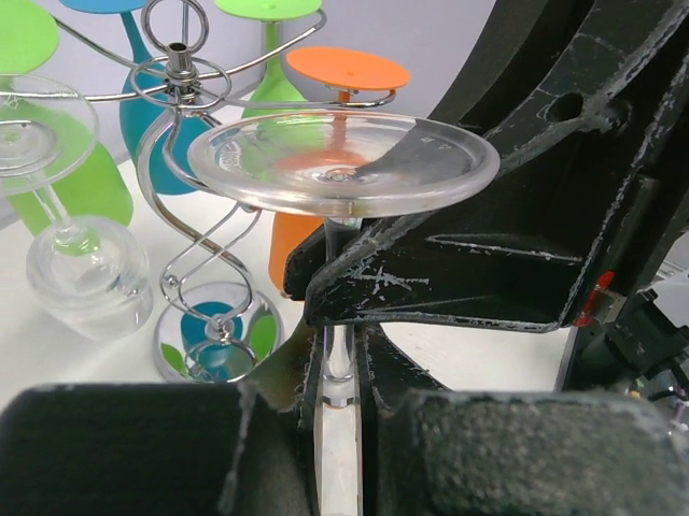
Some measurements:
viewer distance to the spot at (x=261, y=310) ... 51.3 cm.
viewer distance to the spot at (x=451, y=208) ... 10.8 cm.
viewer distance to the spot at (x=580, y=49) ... 10.4 cm.
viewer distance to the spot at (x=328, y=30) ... 79.0 cm.
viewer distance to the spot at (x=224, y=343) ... 47.6 cm.
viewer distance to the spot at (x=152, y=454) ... 3.2 cm.
